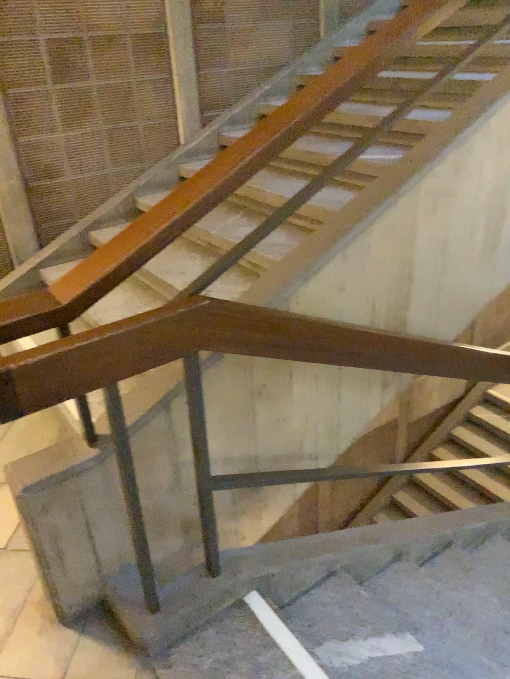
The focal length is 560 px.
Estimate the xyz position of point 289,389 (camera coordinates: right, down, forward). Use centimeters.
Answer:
(11, 18, 177)

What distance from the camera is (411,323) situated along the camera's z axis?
6.60 feet

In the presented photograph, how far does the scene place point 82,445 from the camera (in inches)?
58.1

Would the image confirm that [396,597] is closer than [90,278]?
No

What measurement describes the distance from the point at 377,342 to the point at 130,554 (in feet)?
3.05

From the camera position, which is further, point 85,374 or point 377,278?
point 377,278

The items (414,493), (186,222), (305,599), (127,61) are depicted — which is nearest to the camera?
(186,222)

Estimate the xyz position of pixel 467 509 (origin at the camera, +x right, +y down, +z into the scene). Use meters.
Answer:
(0.92, 0.76, 2.42)

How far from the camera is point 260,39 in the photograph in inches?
151

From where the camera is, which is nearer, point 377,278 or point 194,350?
point 194,350

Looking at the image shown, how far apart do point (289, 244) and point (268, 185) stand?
478 mm

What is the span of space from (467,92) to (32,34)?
2263mm

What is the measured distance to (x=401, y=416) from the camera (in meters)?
2.10

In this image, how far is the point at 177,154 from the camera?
3463 millimetres

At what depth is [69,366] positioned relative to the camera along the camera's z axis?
3.58ft

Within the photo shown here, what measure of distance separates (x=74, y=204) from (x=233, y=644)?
108 inches

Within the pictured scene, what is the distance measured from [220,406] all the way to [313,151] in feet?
6.20

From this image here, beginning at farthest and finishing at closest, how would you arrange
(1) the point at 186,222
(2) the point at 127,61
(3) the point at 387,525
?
1. (2) the point at 127,61
2. (3) the point at 387,525
3. (1) the point at 186,222

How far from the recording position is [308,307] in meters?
1.67

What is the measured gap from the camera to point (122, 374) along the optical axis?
1.18 meters

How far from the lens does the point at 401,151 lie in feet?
8.64

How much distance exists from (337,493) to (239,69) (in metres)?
2.90

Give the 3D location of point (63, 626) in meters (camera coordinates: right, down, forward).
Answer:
(-0.53, 0.82, 1.57)
